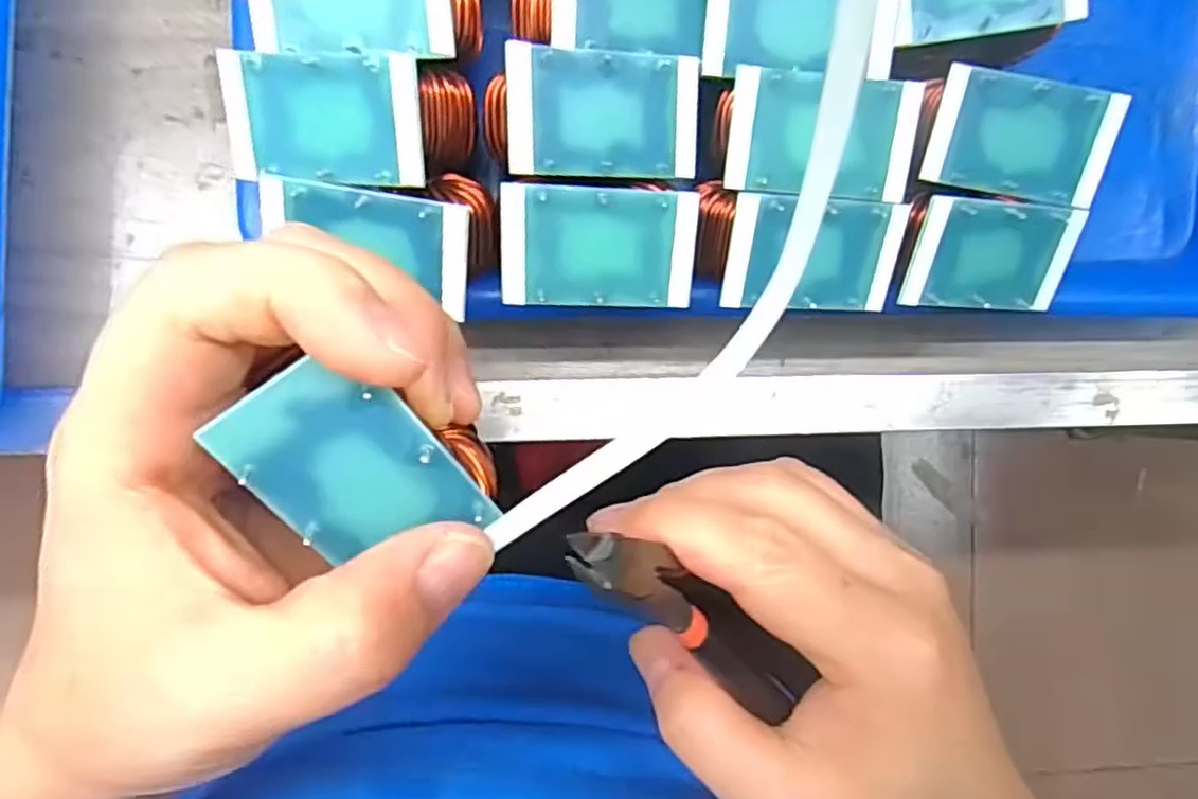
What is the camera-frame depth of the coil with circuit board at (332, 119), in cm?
19.3
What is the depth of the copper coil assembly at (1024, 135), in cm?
20.5
